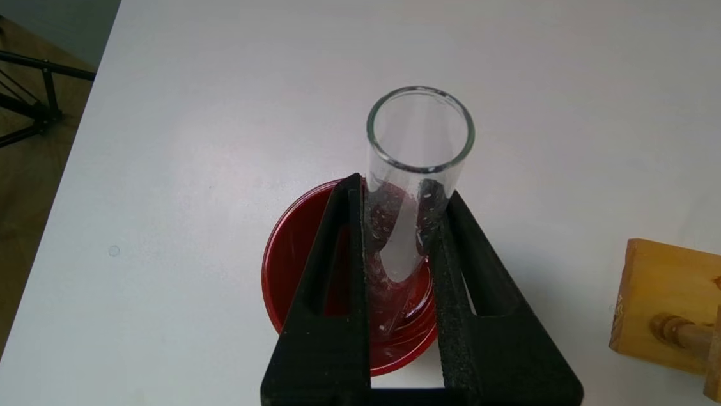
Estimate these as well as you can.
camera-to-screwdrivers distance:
Can't see any screwdrivers
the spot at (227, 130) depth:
299mm
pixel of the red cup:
(292, 257)
